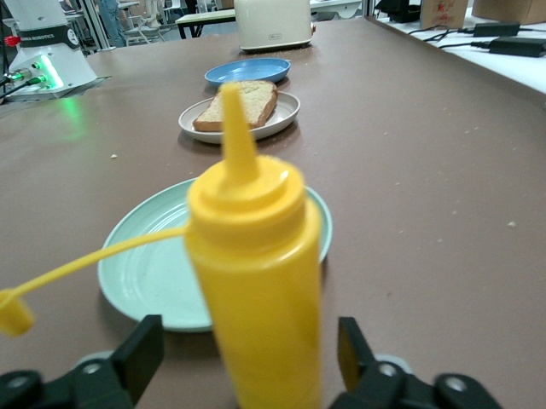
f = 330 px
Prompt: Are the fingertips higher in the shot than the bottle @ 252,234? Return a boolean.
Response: false

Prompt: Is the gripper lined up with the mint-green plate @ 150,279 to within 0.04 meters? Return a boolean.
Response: false

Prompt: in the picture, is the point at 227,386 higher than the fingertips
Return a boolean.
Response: false

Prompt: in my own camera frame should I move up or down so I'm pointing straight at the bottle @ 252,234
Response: up

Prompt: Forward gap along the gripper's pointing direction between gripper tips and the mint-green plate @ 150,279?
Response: 0.111 meters

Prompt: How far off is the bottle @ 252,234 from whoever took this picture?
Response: 0.092 meters

